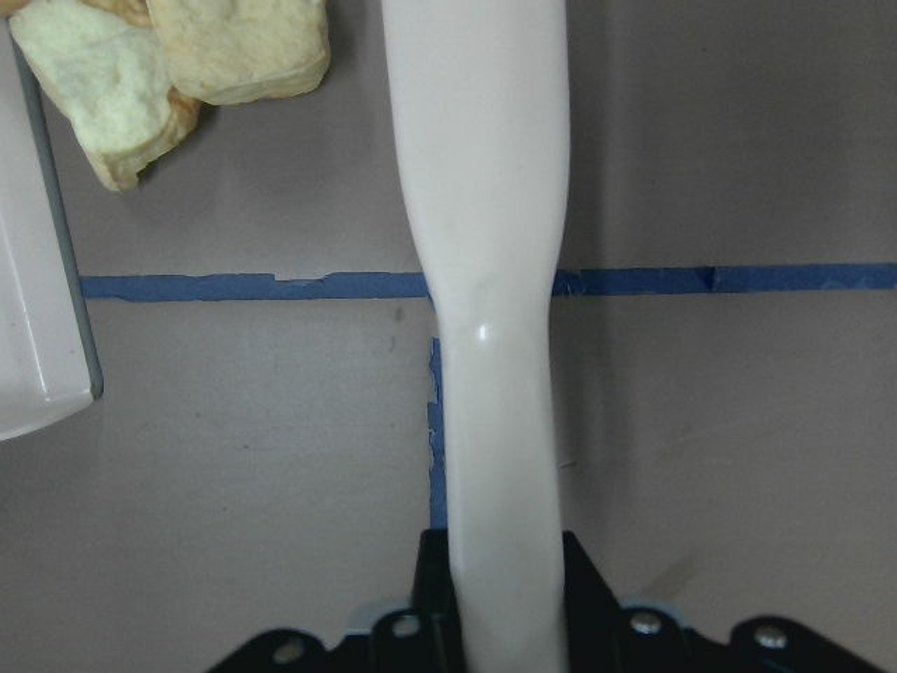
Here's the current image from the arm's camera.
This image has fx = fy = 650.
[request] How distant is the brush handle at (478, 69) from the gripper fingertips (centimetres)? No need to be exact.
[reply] about 12 cm
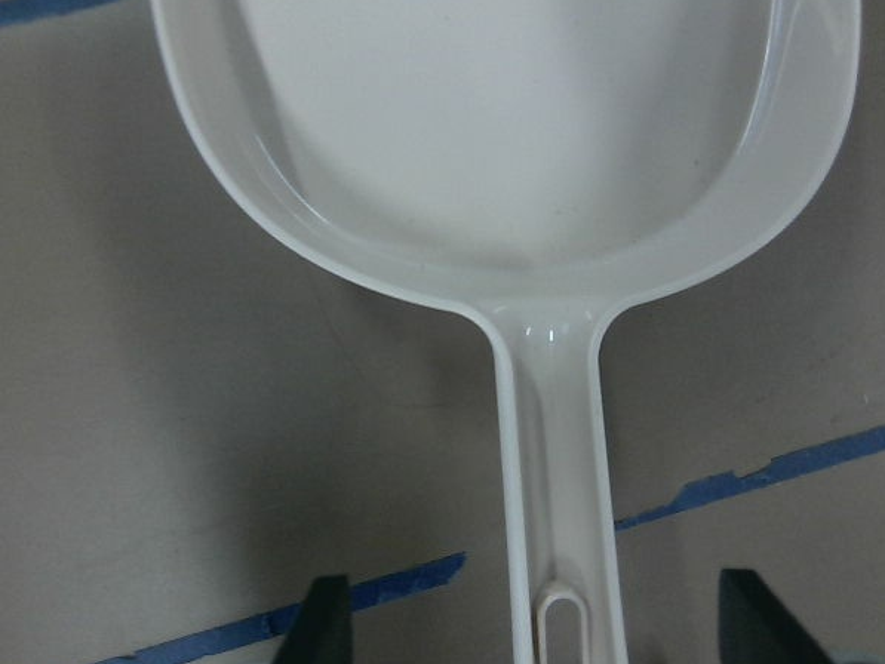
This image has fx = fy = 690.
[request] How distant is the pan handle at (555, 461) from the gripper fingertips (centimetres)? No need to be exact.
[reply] about 6 cm
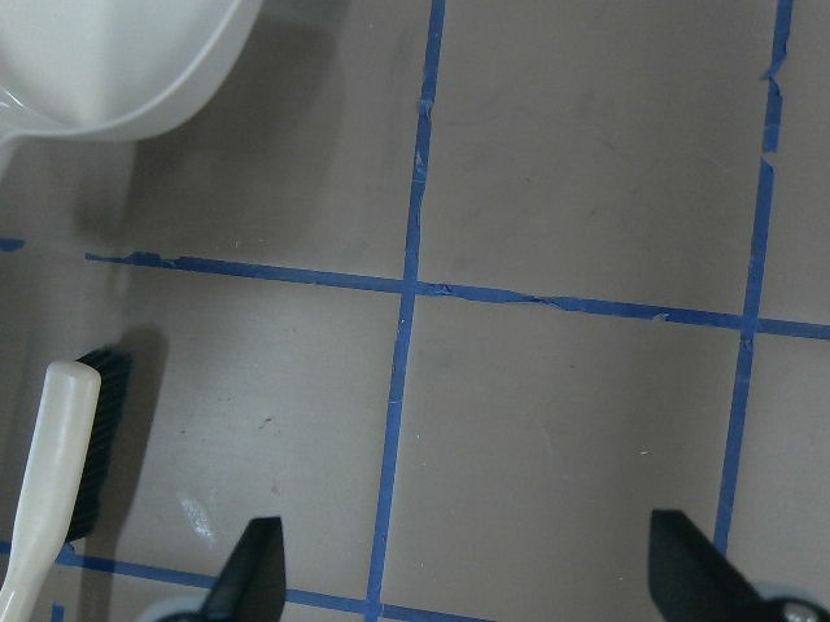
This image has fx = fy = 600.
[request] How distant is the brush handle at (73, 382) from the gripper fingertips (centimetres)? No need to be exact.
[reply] about 35 cm
